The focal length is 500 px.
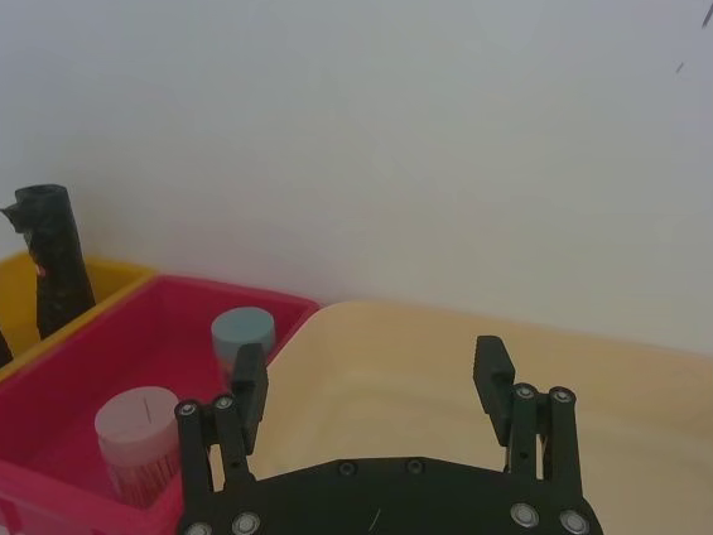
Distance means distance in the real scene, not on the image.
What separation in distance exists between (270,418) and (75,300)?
9.41 inches

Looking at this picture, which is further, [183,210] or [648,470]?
[183,210]

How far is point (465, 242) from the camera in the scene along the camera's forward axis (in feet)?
1.290

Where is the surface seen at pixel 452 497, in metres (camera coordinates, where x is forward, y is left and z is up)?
(0.107, -0.021, -0.050)

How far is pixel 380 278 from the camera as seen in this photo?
438 mm

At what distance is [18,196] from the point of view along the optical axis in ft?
1.382

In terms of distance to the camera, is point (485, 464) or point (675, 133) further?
point (485, 464)

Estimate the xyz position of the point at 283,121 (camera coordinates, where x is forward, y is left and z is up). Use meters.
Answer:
(0.404, 0.060, 0.119)

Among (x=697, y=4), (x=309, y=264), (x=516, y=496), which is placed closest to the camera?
(x=516, y=496)

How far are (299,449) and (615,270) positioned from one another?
271mm

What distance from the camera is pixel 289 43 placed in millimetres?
373

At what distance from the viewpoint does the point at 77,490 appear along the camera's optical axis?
26.5cm

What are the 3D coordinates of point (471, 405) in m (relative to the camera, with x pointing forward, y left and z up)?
(0.428, -0.099, -0.119)

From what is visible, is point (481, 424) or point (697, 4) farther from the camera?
point (481, 424)

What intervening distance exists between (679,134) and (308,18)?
0.855 ft

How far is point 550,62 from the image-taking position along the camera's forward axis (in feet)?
1.023

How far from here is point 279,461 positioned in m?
0.372

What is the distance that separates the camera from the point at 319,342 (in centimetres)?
42.4

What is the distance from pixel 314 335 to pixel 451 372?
125 millimetres

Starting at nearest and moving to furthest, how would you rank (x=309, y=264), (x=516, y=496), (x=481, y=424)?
1. (x=516, y=496)
2. (x=481, y=424)
3. (x=309, y=264)

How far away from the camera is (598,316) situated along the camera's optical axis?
378mm

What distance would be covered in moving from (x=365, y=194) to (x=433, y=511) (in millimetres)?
323

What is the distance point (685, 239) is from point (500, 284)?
0.423 feet
